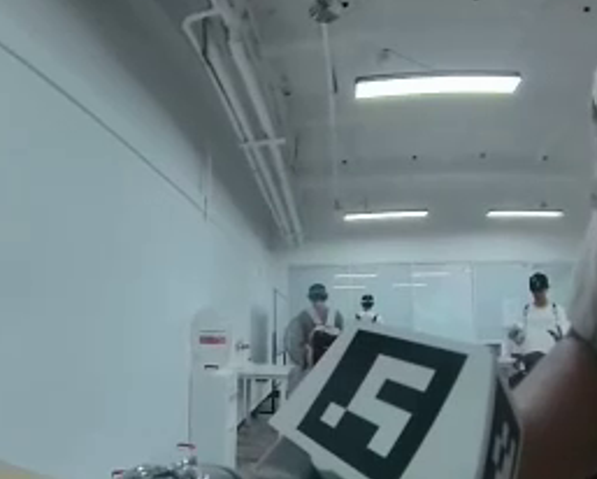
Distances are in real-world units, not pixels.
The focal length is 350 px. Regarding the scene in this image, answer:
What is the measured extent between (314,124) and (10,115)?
427.8 centimetres

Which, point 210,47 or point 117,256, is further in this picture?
point 210,47

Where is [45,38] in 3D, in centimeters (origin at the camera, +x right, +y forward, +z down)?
(-97.7, 118.4, -92.7)

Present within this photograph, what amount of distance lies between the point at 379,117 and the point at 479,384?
5.156m

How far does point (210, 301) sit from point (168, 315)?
2.874 ft

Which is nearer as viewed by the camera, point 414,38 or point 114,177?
point 114,177

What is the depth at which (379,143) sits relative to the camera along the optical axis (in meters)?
5.542

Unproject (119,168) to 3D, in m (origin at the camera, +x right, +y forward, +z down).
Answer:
(-0.913, 1.712, -0.412)

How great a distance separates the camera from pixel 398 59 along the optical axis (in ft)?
11.909

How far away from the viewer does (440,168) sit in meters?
6.185

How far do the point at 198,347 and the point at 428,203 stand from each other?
17.932ft

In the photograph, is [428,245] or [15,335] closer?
[15,335]

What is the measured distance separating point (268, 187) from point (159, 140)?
1.979 m

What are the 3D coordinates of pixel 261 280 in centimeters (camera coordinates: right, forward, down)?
(-53.0, 519.4, 59.0)

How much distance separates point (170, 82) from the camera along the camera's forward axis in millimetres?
2615

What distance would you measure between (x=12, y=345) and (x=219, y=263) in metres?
2.512

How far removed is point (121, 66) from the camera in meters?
1.850

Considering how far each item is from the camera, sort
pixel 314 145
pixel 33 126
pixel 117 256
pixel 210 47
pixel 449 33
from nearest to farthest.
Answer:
1. pixel 33 126
2. pixel 117 256
3. pixel 210 47
4. pixel 449 33
5. pixel 314 145

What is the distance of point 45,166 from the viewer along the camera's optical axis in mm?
1137

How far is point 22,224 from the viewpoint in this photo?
97.5 cm

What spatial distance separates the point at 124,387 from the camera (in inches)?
58.89

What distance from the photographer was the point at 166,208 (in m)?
2.266

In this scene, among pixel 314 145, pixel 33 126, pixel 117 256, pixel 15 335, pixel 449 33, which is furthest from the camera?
pixel 314 145
